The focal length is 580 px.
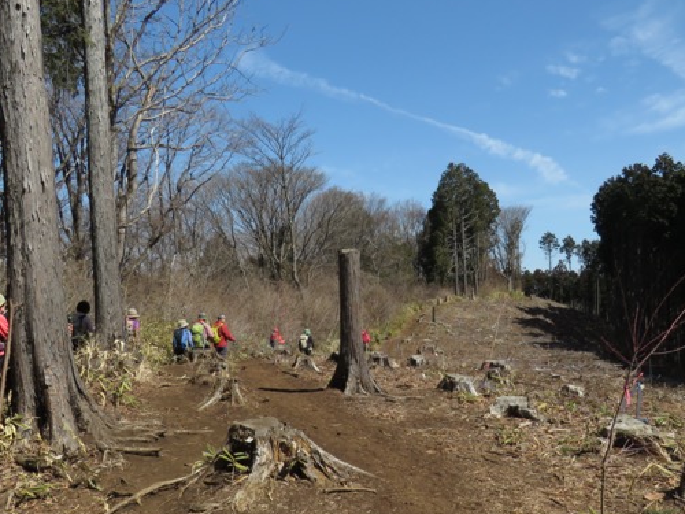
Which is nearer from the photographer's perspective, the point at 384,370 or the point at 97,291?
the point at 97,291

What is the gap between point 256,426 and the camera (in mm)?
4662

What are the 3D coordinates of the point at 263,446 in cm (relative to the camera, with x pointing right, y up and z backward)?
(-63, -152, -453)

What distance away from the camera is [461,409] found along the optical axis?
742cm

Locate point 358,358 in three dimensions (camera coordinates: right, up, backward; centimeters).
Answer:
(24, -152, -849)

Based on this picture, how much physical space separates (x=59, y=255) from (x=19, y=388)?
1304 millimetres

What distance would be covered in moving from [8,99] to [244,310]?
19239 millimetres

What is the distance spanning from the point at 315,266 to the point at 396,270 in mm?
10803

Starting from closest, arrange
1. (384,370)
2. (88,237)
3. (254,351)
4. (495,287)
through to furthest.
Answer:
(384,370)
(254,351)
(88,237)
(495,287)

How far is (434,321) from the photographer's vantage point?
27807 mm

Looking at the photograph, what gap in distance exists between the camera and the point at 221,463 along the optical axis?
469 cm

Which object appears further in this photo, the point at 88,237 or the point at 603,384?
the point at 88,237

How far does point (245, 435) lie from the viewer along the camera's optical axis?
182 inches

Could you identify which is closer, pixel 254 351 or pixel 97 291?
pixel 97 291

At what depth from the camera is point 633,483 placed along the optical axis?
15.4 ft

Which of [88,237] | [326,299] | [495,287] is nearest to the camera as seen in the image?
[88,237]

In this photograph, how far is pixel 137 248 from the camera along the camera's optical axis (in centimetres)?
2230

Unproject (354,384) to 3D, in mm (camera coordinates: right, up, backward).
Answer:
(177, -1895, -8411)

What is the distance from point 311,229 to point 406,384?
109ft

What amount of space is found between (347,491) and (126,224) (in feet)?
37.6

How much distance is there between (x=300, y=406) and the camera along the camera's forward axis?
7481mm

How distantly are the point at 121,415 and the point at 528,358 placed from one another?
1679 centimetres

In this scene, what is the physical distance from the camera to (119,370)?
8.17m
